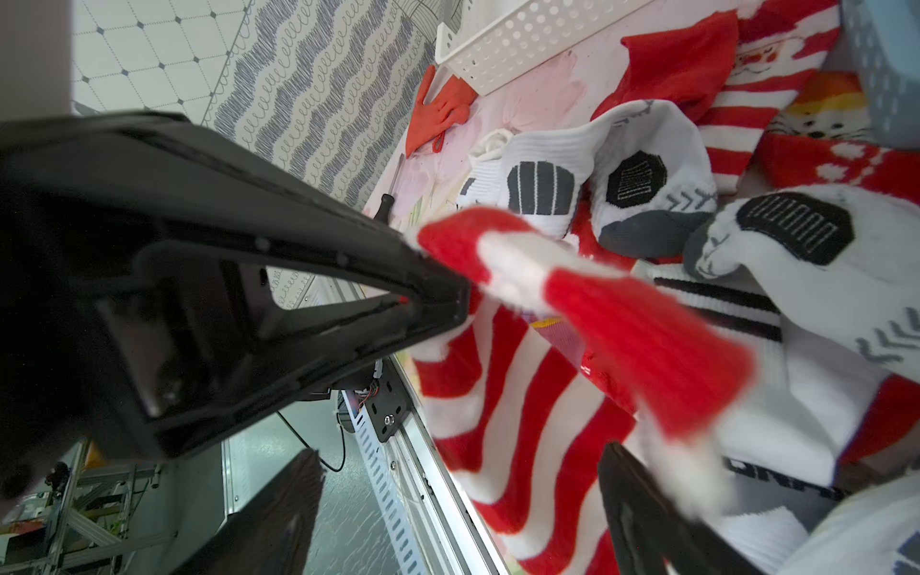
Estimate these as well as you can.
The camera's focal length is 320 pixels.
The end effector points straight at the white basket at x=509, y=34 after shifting 57 mm to the right and 157 mm up.
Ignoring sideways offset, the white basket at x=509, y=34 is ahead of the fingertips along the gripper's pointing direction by 377 mm.
